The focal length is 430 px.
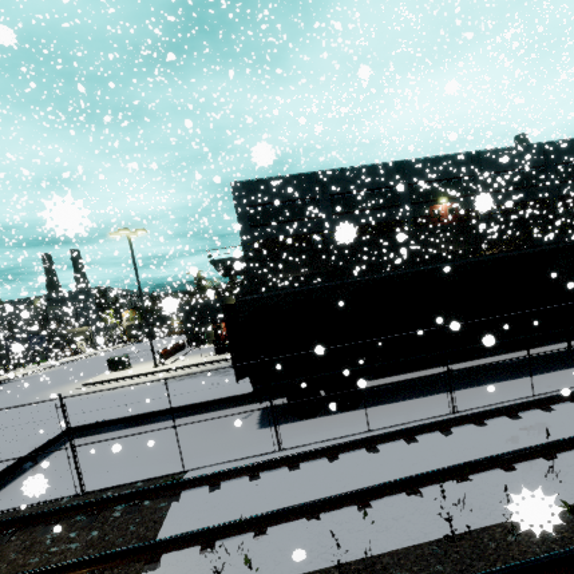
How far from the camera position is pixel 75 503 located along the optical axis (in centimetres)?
752

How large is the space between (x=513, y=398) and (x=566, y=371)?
415 cm

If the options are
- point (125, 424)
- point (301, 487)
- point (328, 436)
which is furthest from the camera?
point (125, 424)

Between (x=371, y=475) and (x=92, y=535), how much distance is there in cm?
455

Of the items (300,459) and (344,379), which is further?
(344,379)

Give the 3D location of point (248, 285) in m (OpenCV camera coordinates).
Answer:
(-3.50, 0.07, 40.84)

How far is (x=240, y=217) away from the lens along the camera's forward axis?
41841mm

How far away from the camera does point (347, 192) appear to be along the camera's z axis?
141ft

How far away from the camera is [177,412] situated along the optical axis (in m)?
15.8

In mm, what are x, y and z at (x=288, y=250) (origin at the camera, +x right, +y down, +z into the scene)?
(244, -3018, 38916)

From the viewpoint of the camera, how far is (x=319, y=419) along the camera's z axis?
12.3 meters

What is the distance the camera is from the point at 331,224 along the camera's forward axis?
42372 mm

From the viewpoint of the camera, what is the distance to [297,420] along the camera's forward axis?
1260 centimetres

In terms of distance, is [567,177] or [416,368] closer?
[416,368]

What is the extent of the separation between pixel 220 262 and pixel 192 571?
1344 inches

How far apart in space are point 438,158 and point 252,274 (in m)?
21.9

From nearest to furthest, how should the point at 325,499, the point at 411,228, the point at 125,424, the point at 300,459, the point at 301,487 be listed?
the point at 325,499 < the point at 301,487 < the point at 300,459 < the point at 125,424 < the point at 411,228

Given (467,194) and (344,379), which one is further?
(467,194)

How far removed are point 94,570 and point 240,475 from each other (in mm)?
2852

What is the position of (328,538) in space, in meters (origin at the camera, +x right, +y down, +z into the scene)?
(0.54, 3.30, 5.21)

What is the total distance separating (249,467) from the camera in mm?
7777

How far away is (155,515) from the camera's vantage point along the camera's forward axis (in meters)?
6.85

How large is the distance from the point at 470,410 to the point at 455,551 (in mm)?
5521
